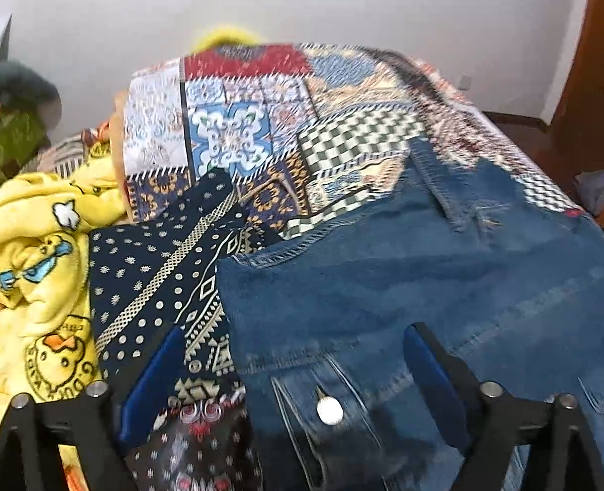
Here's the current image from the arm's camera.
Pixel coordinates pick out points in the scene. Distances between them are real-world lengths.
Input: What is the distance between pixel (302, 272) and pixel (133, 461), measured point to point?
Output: I'd say 23.9 centimetres.
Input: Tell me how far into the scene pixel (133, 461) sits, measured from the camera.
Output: Estimated at 19.0 centimetres.
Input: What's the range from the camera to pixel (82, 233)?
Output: Its depth is about 31.3 centimetres.
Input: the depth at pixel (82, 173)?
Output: Around 36.4 centimetres.
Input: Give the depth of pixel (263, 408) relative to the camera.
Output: I'd estimate 19.9 centimetres.
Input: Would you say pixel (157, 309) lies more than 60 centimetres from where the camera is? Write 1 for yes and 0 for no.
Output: 0
